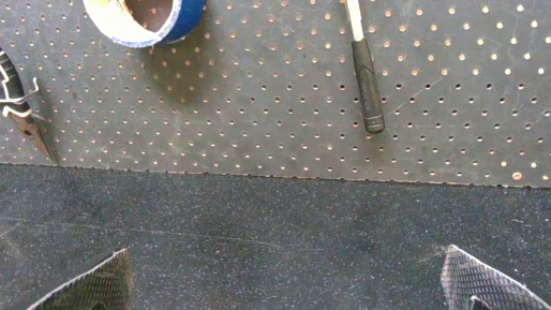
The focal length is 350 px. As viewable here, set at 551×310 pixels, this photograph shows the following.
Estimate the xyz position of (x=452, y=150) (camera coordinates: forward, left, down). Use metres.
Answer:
(0.334, -0.172, -0.004)

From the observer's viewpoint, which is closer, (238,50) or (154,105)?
(238,50)

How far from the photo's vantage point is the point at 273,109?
14.08 inches

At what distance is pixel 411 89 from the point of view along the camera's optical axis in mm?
316

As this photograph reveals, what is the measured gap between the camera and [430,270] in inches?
10.61

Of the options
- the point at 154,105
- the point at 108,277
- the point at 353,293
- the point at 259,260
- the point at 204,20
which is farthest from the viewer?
the point at 154,105

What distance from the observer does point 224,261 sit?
11.87 inches

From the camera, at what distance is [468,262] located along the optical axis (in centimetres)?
8.6

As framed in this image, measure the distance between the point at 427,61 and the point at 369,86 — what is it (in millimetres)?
56

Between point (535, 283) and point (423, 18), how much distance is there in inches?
8.67

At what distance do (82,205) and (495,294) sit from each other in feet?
1.331

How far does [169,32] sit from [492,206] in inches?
12.88

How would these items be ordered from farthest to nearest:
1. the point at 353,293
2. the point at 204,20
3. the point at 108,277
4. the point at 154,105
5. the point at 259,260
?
1. the point at 154,105
2. the point at 204,20
3. the point at 259,260
4. the point at 353,293
5. the point at 108,277

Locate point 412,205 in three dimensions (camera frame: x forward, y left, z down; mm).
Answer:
(333, -131, 48)

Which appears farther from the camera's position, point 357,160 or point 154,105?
point 154,105

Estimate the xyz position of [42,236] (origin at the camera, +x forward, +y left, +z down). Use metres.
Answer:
(0.353, 0.228, 0.080)

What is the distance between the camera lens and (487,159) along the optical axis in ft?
1.082

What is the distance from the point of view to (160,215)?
1.188 feet

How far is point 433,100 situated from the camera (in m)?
0.315

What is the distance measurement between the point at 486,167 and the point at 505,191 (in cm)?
3.0

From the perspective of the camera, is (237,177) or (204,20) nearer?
(204,20)

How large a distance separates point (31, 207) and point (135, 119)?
0.148 m

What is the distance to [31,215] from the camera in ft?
1.256
